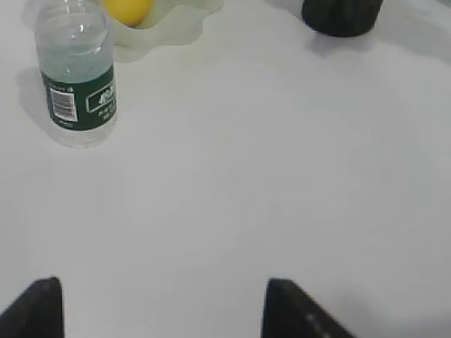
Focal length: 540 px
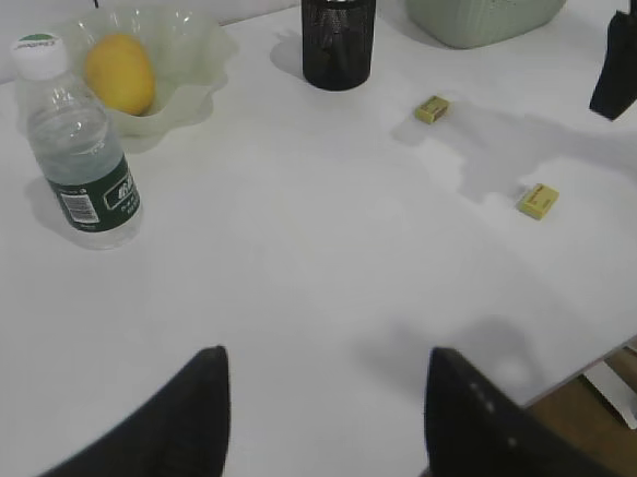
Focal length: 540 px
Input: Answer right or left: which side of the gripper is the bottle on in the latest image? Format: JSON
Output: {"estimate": "left"}
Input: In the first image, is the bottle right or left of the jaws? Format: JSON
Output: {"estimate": "left"}
